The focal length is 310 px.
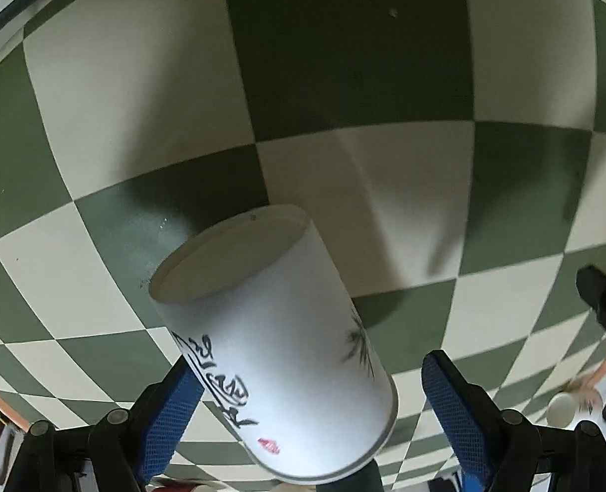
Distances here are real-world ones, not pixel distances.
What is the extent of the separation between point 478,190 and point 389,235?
40 mm

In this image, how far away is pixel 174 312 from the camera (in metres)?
0.07

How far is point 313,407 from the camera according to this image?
7.8cm

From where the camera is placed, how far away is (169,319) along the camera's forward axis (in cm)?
7.7

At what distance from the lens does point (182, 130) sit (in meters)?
0.09

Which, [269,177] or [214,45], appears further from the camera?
[269,177]

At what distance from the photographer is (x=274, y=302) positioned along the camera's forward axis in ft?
0.23

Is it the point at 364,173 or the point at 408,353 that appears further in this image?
the point at 408,353

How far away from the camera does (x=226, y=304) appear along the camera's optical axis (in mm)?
69

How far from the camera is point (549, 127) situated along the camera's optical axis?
88mm

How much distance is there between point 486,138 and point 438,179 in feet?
0.08

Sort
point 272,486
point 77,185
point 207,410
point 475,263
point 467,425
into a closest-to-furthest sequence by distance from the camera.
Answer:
point 467,425
point 77,185
point 475,263
point 207,410
point 272,486

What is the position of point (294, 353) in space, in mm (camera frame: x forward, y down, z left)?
(75, 27, 2)

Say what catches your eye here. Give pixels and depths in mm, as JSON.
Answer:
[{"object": "cup", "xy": [283, 360], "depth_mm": 74}]

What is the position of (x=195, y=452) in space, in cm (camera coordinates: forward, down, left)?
(22.6, 19.1, 10.3)

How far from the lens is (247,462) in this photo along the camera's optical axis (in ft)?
0.78

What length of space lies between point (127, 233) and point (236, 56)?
0.246 feet

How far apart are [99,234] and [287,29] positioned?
0.329 ft
